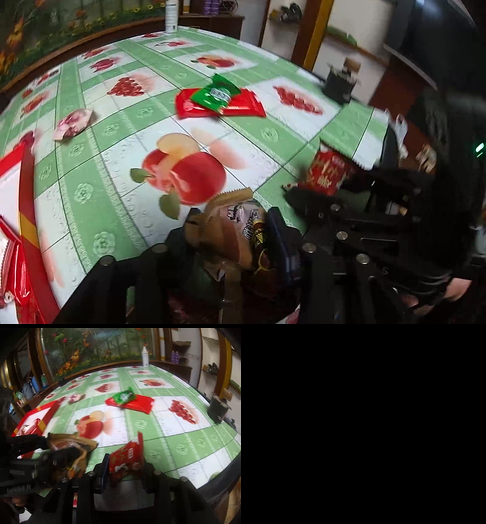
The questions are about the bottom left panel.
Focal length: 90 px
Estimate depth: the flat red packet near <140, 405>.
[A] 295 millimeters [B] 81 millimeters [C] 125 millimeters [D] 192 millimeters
[D]
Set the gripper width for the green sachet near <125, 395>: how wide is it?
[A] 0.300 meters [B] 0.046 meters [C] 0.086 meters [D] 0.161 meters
[B]
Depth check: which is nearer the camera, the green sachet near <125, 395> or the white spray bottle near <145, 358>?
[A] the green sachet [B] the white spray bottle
[A]
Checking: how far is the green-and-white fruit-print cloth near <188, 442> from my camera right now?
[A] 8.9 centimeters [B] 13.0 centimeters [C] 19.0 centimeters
[B]
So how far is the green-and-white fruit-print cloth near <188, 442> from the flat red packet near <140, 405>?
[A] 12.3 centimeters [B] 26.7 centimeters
[A]
